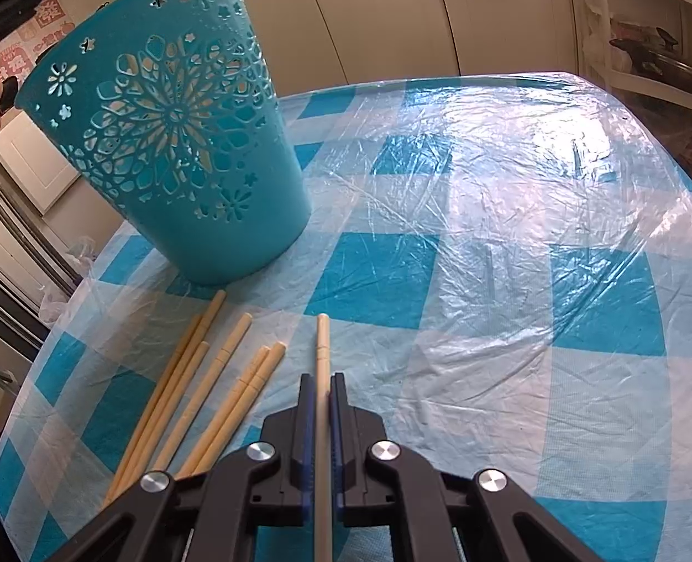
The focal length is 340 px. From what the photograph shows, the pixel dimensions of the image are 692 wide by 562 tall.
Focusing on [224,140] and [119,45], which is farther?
[224,140]

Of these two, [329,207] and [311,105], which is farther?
[311,105]

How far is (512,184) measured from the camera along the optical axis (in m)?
0.174

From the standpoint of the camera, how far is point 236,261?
17.9 cm

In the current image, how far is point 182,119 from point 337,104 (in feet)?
0.779

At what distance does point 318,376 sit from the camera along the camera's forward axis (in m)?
0.127

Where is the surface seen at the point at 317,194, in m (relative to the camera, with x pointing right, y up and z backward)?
(-0.018, 0.058, -0.221)

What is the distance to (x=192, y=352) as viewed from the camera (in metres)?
0.159

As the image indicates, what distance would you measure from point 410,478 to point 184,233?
14.9 centimetres

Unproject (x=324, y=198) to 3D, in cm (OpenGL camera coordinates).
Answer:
(-1.4, 5.3, -21.6)

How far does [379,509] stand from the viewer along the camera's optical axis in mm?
63

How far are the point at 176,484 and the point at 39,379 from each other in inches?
9.89

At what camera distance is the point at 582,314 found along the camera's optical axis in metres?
0.115

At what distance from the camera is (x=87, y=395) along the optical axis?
162 mm

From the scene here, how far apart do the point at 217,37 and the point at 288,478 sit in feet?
0.523

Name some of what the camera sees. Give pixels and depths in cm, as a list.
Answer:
- checked tablecloth (518, 320): 12.4 cm
- teal cut-out basket (180, 148): 12.5 cm

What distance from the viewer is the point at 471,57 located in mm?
777
